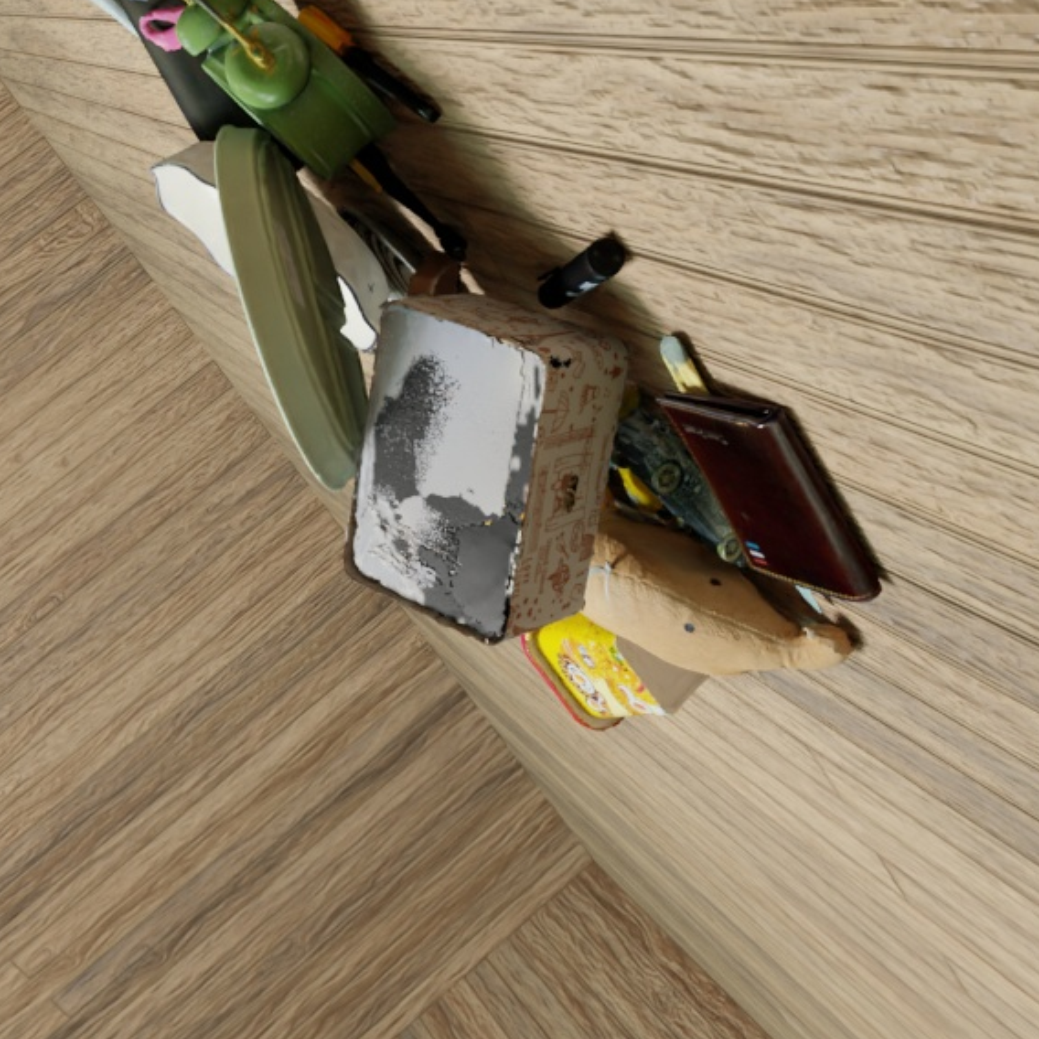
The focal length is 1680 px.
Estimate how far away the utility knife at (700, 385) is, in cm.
91.0
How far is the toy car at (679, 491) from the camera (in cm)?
97.4
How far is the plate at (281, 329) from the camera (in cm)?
101.5
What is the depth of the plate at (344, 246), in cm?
123.7
